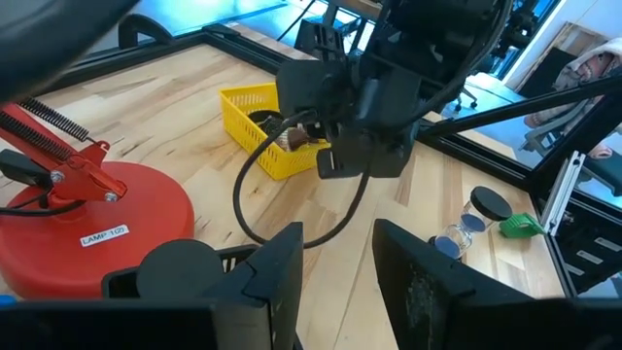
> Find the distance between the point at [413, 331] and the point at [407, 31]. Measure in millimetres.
225 millimeters
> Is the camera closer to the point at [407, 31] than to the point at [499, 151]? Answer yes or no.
Yes
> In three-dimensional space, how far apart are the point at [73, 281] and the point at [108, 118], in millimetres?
250 millimeters
